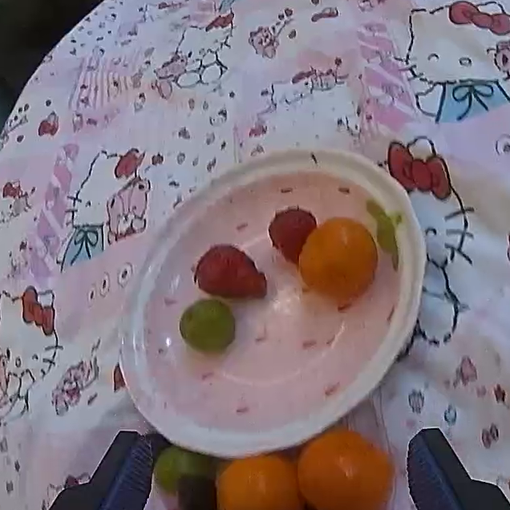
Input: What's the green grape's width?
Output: 3.5cm
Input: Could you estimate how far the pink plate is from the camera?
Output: 26.7cm
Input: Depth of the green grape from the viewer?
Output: 29.1cm
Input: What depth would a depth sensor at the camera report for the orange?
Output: 25.7cm
